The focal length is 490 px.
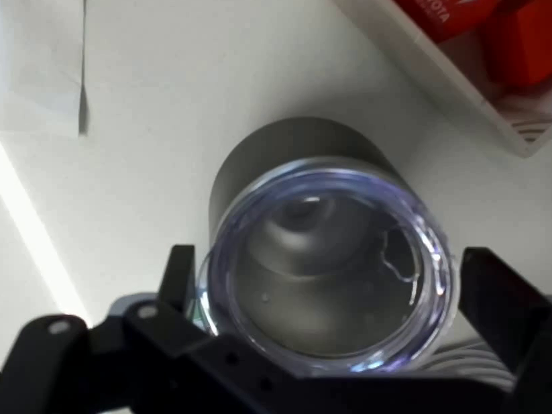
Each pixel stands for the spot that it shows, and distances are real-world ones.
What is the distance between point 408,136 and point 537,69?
2.69 inches

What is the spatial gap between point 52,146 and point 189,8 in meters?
0.106

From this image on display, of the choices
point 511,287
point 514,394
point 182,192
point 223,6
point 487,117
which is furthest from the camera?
point 182,192

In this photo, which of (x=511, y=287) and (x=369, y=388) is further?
(x=511, y=287)

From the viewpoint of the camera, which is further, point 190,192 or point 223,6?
point 190,192

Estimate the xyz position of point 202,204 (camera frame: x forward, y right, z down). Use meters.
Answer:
(0.278, -0.042, -0.001)

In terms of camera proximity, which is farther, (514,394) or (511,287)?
(511,287)

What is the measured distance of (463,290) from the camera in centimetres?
16.1

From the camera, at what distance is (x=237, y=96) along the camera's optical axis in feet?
0.857

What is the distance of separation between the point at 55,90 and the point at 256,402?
22.7 centimetres

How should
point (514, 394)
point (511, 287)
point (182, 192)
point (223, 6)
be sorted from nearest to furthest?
point (514, 394) < point (511, 287) < point (223, 6) < point (182, 192)

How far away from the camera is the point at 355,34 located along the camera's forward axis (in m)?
0.255

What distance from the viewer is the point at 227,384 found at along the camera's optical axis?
83 millimetres

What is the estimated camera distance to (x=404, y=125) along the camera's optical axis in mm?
272

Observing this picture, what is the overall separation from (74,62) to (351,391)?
8.88 inches

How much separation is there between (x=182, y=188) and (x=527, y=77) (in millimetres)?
175

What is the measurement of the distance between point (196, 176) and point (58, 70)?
0.091m

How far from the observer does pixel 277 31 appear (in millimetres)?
253

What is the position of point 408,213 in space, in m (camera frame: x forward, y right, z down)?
(0.158, 0.041, 0.002)

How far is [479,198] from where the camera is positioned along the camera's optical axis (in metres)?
0.287

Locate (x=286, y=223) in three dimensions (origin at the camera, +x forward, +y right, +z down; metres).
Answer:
(0.240, 0.005, 0.008)

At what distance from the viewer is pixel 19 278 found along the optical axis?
0.943ft

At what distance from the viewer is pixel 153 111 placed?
26.1 cm
